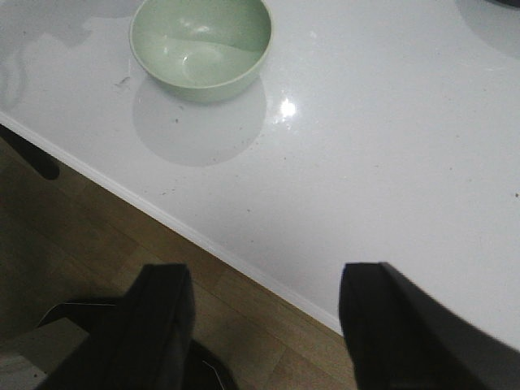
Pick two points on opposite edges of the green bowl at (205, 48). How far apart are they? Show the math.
True span ≈ 12.6 cm
Edge pixels: (132, 51), (266, 51)
Span in the image = 266 - 132 = 134 px
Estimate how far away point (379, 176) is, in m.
0.385
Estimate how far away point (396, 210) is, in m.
0.372
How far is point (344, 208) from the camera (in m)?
0.372
